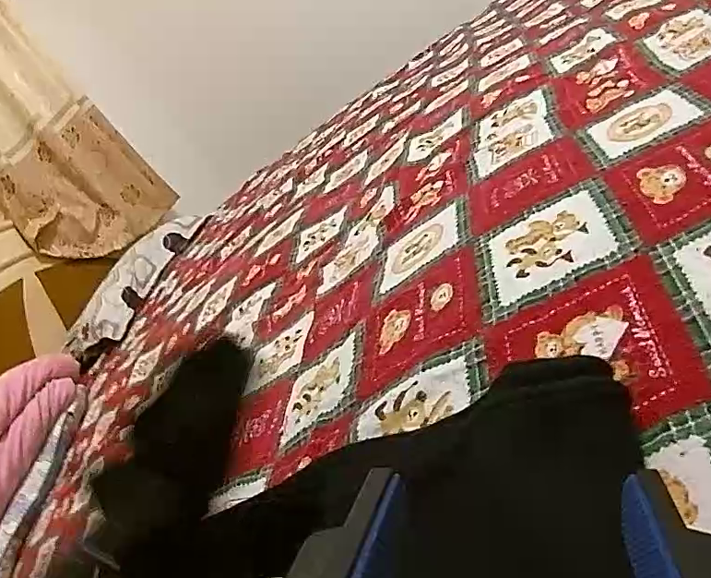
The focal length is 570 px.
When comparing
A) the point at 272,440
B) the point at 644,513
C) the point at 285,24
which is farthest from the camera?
the point at 285,24

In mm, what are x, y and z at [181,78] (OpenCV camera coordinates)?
(-828, -934, 2363)

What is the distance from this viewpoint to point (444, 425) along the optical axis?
0.247m

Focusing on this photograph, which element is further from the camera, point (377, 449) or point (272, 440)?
point (272, 440)

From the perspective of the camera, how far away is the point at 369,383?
13.53 inches

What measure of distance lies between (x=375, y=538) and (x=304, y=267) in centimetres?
57.7

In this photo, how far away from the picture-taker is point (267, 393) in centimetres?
45.9

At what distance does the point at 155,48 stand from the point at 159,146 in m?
0.454

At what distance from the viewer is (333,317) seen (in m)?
0.482

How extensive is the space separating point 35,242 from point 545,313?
5.470 feet

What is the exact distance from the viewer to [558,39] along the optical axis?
0.642 m

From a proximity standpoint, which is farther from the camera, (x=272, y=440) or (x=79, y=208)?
(x=79, y=208)

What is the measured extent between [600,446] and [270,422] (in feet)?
0.914

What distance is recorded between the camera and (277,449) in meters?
0.384

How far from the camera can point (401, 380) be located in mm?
317

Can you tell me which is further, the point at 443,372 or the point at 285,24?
the point at 285,24

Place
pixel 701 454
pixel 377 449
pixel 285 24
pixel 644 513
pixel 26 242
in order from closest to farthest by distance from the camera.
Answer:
pixel 644 513 < pixel 701 454 < pixel 377 449 < pixel 26 242 < pixel 285 24

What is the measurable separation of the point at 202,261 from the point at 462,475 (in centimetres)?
103.4

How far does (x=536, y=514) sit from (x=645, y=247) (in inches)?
5.79

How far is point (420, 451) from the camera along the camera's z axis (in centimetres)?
24.7

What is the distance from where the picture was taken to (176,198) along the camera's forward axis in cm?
215.6

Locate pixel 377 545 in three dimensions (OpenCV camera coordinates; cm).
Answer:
(0.2, 4.5, 9.4)

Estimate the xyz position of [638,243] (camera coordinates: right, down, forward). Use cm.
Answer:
(14.1, -2.5, 26.1)
